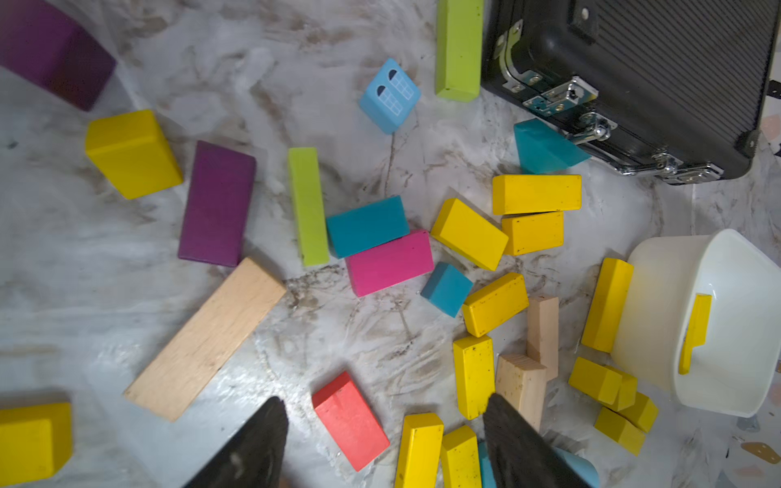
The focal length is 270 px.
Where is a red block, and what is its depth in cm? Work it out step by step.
Location: (351, 417)
Edge pixels: (326, 384), (374, 458)
Apparent size = √((374 − 326)² + (458 − 384)²) = 88 px
Physical size ≈ 6.2 cm
Distance = focal length × physical size ÷ apparent size = 270 × 6.2 ÷ 88 = 19.0 cm
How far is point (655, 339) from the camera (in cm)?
25.9
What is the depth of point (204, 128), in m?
0.154
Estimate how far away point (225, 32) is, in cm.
15.3
